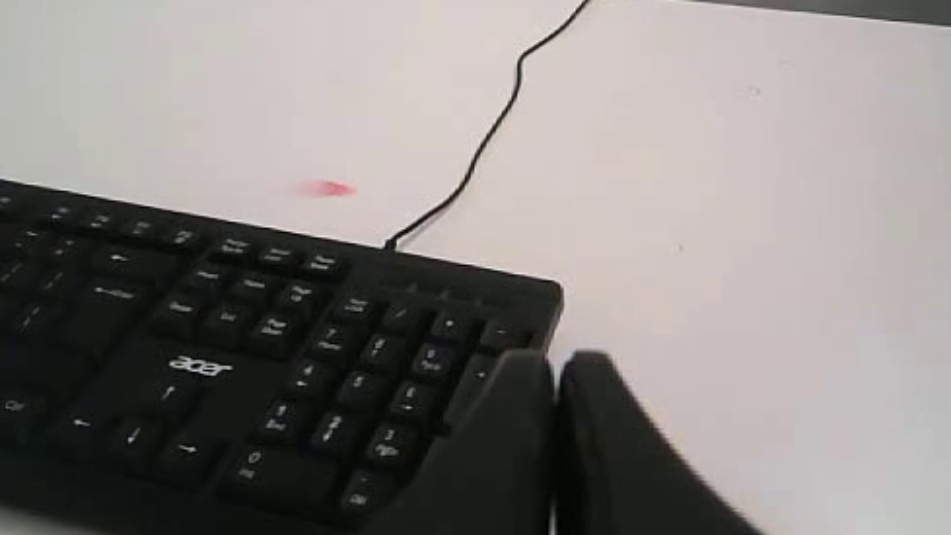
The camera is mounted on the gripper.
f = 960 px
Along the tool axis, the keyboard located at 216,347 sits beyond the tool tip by 20.4 cm.
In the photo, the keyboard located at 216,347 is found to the left of the gripper.
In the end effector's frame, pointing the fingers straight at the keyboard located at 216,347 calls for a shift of 11.6 cm left and 9.5 cm down.
